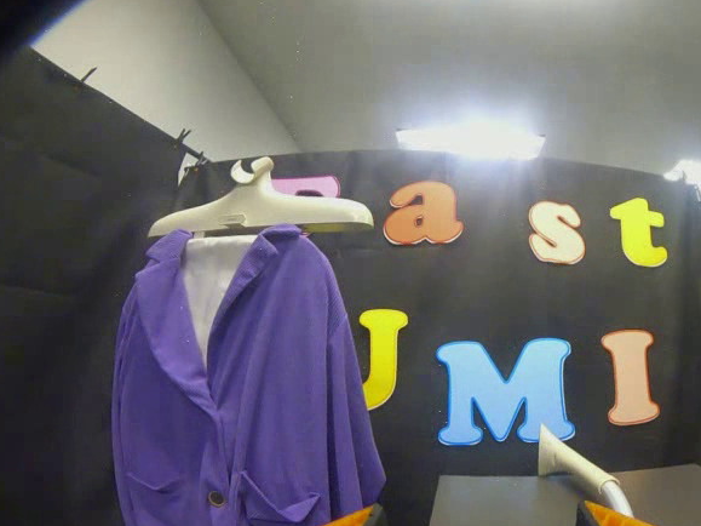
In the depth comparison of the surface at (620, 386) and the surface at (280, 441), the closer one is the surface at (280, 441).
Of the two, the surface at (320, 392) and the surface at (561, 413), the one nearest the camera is the surface at (320, 392).
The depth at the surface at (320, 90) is 299.2 centimeters.
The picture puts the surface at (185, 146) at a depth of 148.4 centimeters.
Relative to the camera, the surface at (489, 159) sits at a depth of 120.7 centimeters.
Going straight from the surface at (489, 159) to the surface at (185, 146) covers 118.1 centimeters.
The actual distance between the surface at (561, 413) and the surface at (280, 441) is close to 76.3 centimeters.
